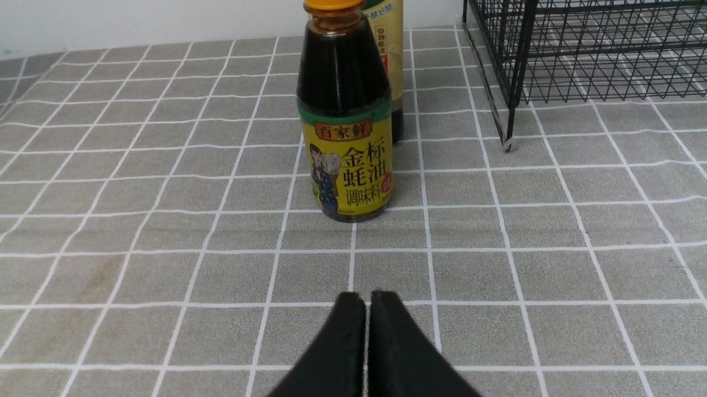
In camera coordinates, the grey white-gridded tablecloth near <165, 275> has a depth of 29.8 cm.
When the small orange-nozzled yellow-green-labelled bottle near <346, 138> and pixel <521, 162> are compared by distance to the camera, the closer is the small orange-nozzled yellow-green-labelled bottle near <346, 138>.
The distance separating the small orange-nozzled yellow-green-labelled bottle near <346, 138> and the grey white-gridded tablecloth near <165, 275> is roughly 13.6 cm.
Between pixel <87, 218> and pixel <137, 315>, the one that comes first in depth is pixel <137, 315>.
